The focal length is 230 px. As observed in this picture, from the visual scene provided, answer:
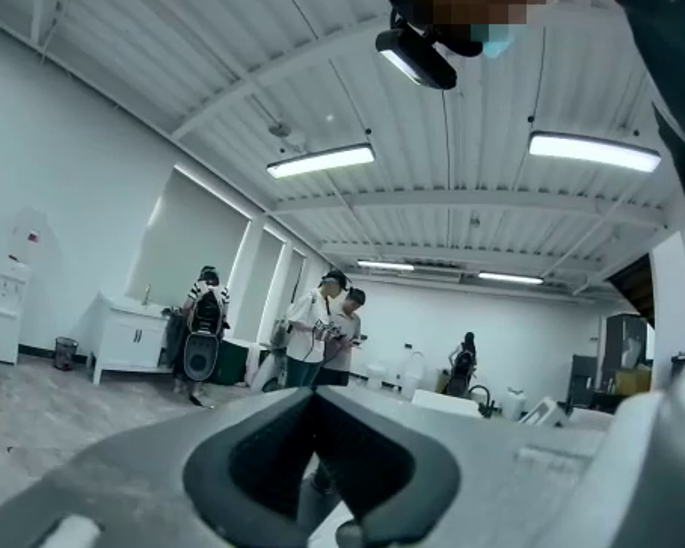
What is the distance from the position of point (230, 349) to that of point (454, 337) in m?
3.985

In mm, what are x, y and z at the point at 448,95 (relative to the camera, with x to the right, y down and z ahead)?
(821, -1279, 1361)

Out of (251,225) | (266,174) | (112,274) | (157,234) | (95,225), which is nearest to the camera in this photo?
(95,225)

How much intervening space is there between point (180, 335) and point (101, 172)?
1.859 m

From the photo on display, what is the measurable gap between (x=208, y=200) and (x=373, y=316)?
3.796 m

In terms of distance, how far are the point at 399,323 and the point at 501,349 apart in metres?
2.075

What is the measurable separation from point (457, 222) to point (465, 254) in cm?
88.5

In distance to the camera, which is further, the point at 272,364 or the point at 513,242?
the point at 513,242

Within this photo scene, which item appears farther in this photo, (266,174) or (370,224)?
(370,224)

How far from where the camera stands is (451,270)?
13.729ft

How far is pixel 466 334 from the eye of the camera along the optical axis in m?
3.629

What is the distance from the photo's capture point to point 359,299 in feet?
7.167

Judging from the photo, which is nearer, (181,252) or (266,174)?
(181,252)

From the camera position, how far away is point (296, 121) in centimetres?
184.5

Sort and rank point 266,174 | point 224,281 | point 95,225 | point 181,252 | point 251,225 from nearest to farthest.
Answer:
point 95,225 → point 181,252 → point 266,174 → point 224,281 → point 251,225

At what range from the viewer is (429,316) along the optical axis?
4486 mm

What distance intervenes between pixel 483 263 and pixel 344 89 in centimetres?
338.9

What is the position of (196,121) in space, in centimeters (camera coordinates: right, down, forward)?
(-135.7, -149.4, 165.0)

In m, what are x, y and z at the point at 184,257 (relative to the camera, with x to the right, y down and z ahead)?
(-1.983, -0.207, 2.439)

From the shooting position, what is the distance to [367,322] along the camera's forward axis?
15.827ft

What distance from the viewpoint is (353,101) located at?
158.1cm

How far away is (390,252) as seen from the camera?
4.150 metres

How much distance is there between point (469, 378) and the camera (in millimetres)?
3399
